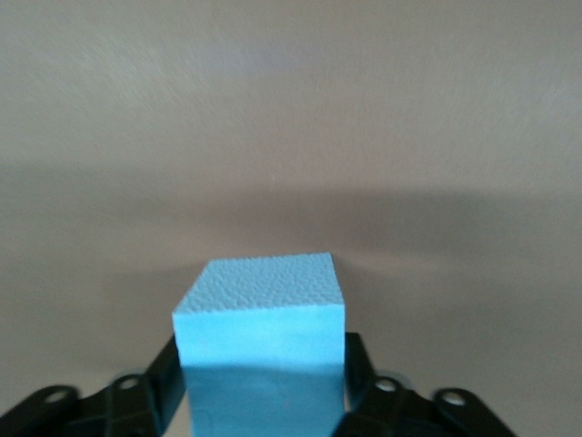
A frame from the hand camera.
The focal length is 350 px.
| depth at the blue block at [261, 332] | 12.1 centimeters |
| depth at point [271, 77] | 15.7 centimeters |
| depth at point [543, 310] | 18.0 centimeters |
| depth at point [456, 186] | 16.7 centimeters |
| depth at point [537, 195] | 16.8 centimeters |
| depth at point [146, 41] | 15.4 centimeters |
